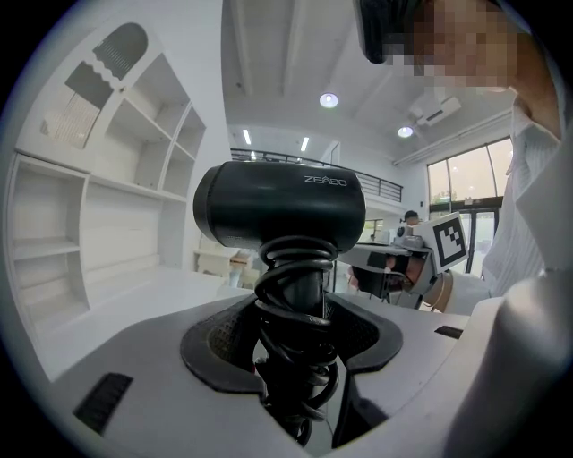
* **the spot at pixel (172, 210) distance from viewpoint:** 0.829 m.
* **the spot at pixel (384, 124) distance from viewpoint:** 3.519 m.
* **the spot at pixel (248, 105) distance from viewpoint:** 3.666 m.
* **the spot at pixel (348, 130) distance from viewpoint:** 4.083 m.
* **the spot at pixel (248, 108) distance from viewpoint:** 3.777 m.
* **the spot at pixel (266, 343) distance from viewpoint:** 0.081 m.
